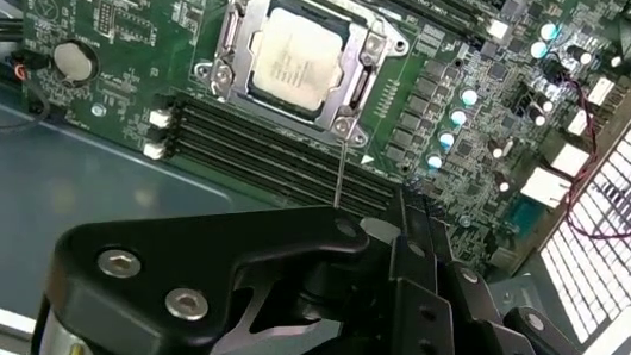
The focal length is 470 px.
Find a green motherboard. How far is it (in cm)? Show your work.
Pixel: (147, 43)
Opposite edges: (64, 117), (572, 117)
Size in the image = 572 - 64 = 508 px
Physical size ~ 29.2 cm
Distance from the camera = focal length * physical size / size in the image = 470 * 29.2 / 508 = 27.0 cm
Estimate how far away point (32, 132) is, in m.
0.263
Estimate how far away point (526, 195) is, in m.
0.281
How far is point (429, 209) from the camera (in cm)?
15.1
